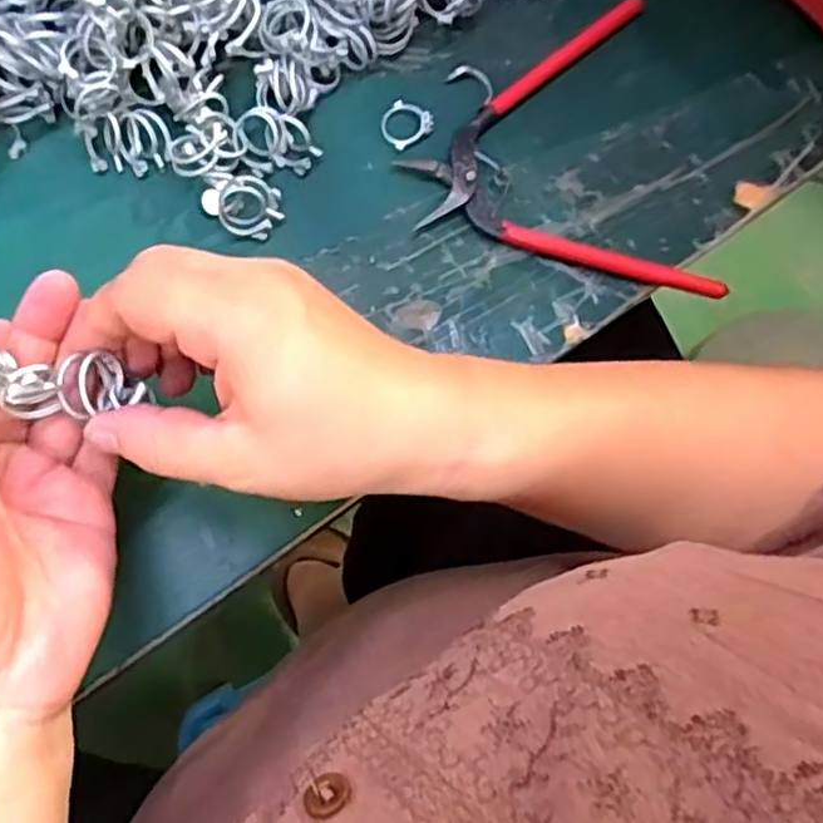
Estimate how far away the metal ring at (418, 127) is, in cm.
37.1
